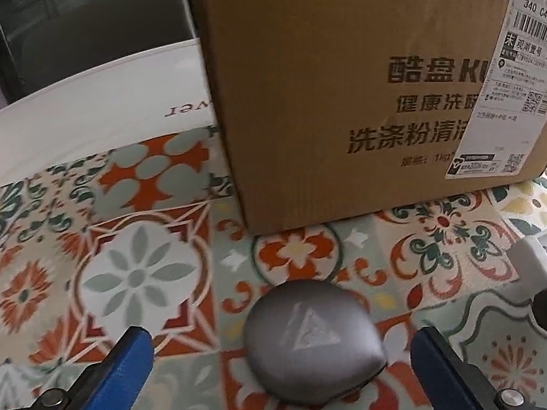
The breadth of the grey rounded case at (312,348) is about 5.4 centimeters.
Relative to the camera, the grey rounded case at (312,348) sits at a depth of 12.0 centimeters.
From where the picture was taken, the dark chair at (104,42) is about 45.5 centimeters away.
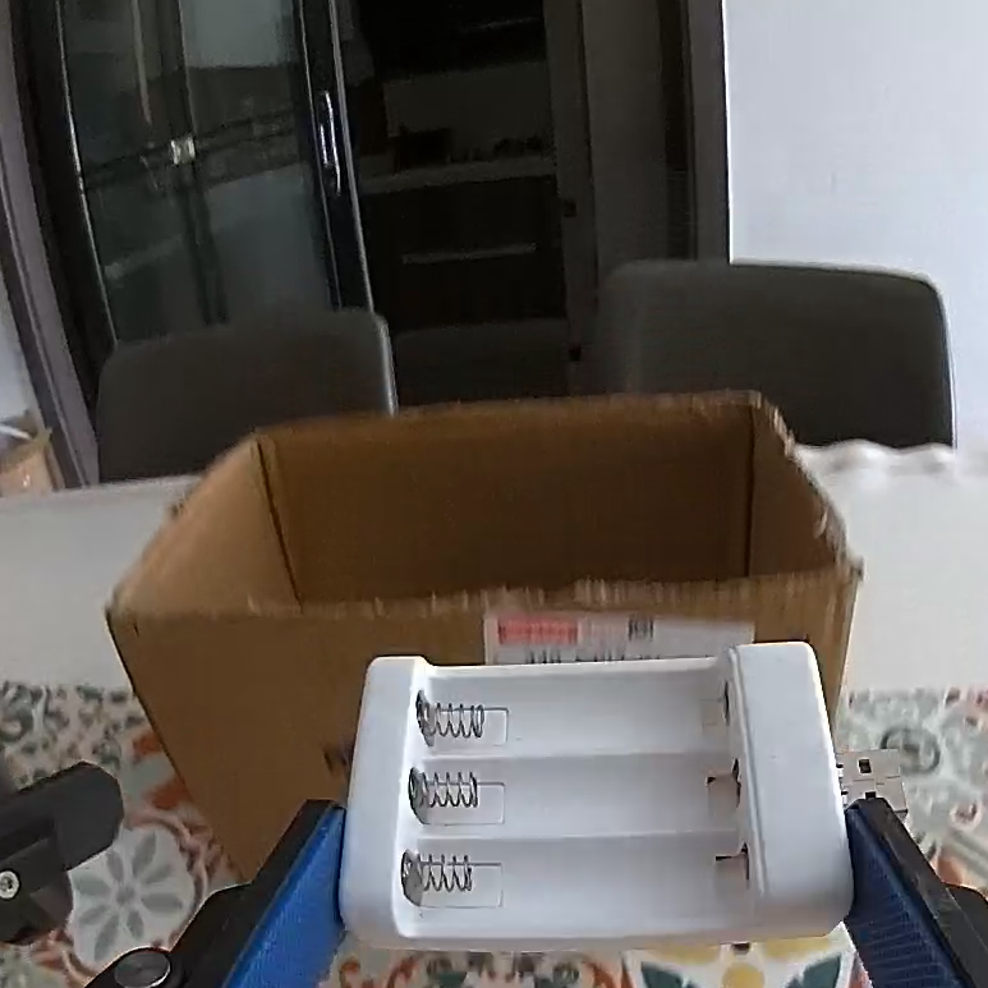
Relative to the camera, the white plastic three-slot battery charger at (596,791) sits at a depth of 12.2 centimeters.
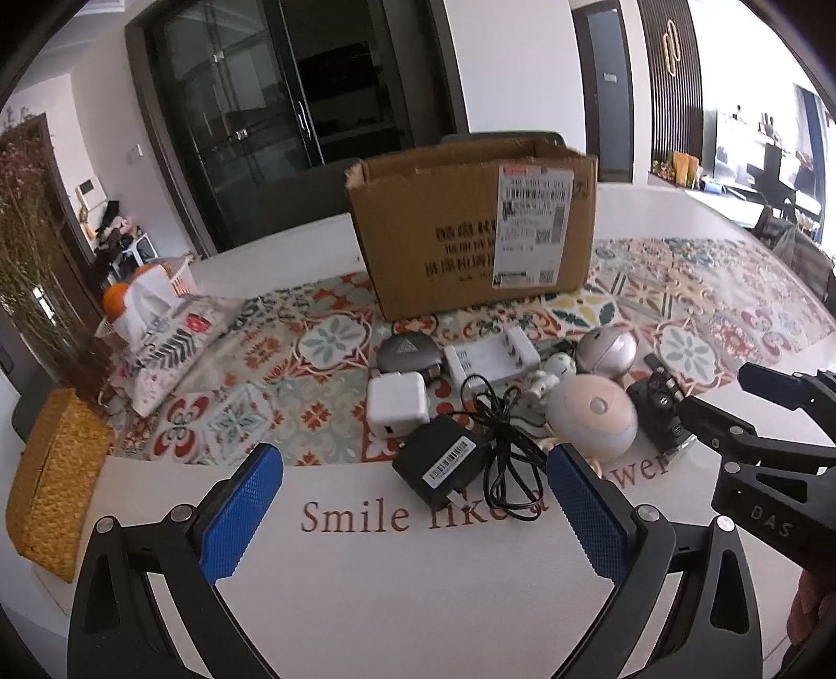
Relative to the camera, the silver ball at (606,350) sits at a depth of 23.3 centimeters.
